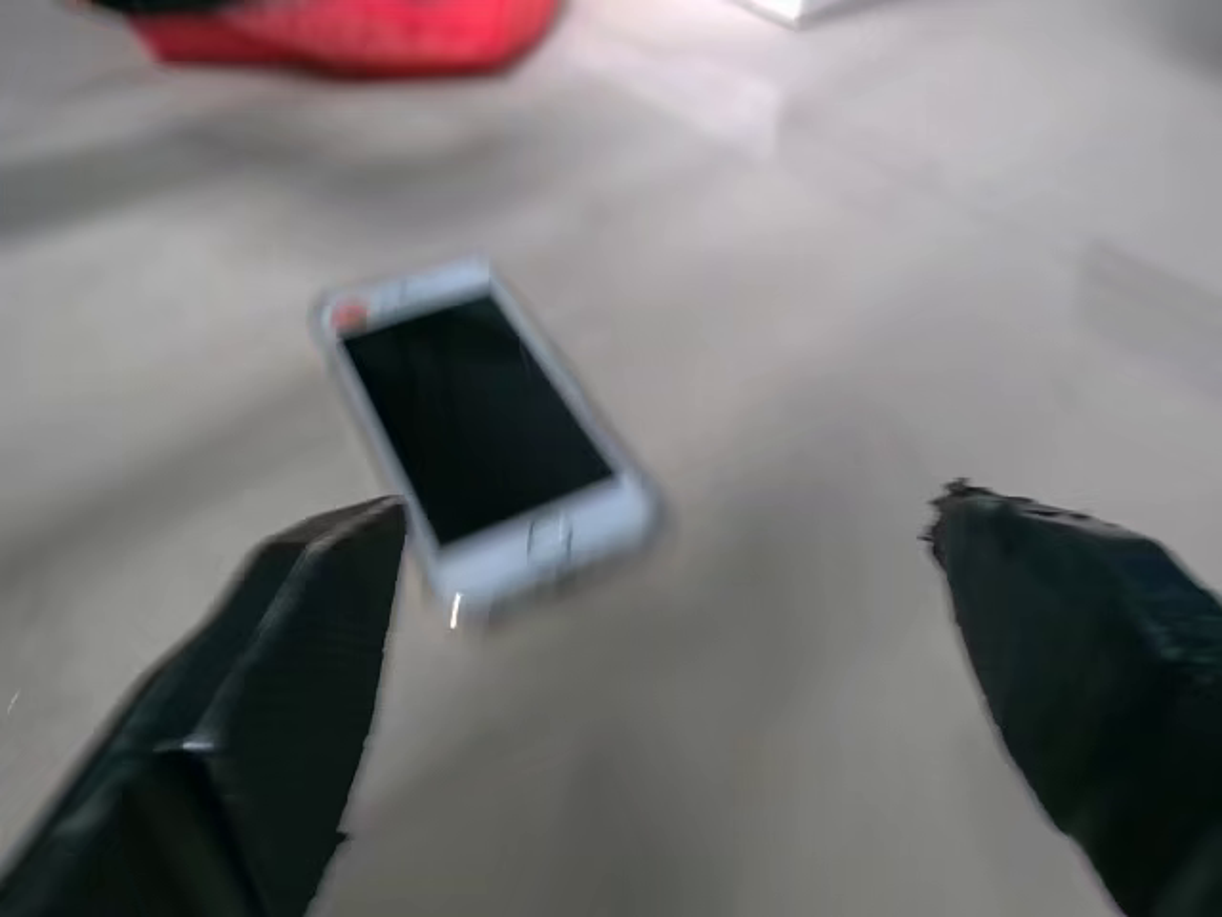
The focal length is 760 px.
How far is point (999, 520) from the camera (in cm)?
8.6
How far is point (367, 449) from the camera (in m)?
0.206
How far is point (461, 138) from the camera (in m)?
0.308
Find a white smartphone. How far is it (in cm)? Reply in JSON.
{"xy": [520, 488], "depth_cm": 19.3}
